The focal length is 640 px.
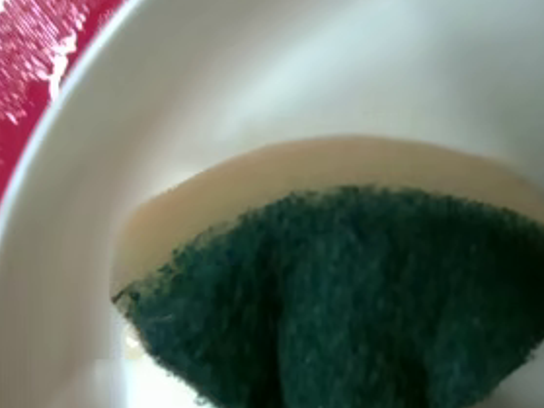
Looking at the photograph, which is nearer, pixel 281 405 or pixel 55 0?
pixel 281 405

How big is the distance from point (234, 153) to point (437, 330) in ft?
0.13

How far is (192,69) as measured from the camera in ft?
0.31

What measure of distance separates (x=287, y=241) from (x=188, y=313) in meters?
0.01

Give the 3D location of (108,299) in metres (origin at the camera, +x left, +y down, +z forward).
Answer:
(0.027, 0.016, 0.109)

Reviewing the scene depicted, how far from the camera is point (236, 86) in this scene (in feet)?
0.32

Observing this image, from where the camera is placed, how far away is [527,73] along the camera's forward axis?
0.295ft

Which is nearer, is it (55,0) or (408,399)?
(408,399)

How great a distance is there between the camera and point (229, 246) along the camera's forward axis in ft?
0.27

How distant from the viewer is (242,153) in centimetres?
9.8

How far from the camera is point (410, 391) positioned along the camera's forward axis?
7.9cm

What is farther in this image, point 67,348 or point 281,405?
point 67,348

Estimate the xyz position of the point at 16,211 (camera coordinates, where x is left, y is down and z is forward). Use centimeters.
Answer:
(3.6, 0.1, 9.5)

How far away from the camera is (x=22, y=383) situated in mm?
105

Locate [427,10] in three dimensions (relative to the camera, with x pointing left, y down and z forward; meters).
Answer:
(-0.023, -0.028, 0.090)

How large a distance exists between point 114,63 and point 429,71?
44 millimetres

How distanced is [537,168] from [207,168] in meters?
0.05

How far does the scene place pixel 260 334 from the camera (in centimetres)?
8.0

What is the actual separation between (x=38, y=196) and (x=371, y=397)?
0.179 feet

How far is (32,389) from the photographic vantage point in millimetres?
106
